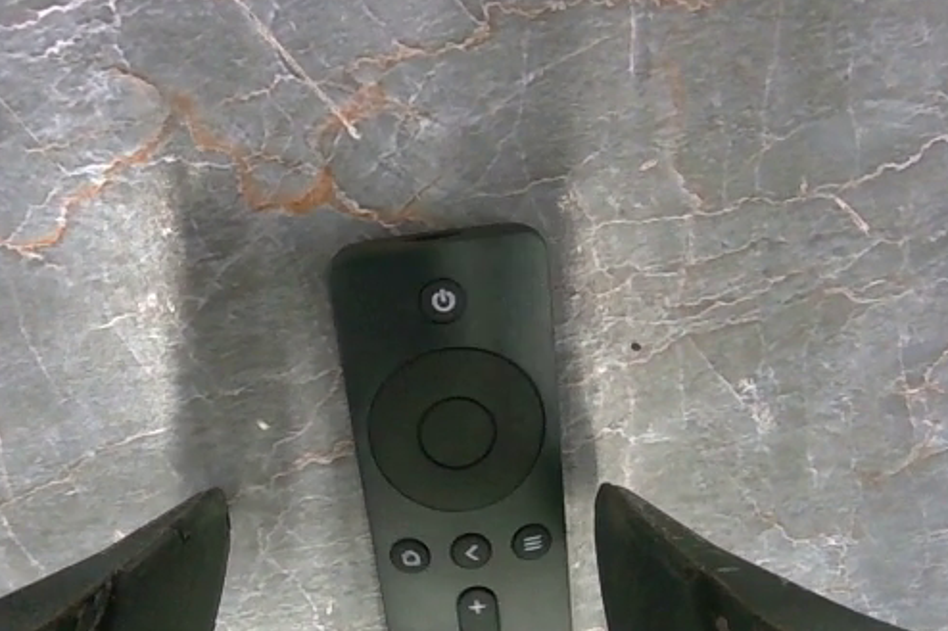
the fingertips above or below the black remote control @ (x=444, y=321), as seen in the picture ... below
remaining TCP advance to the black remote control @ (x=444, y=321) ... 14 millimetres
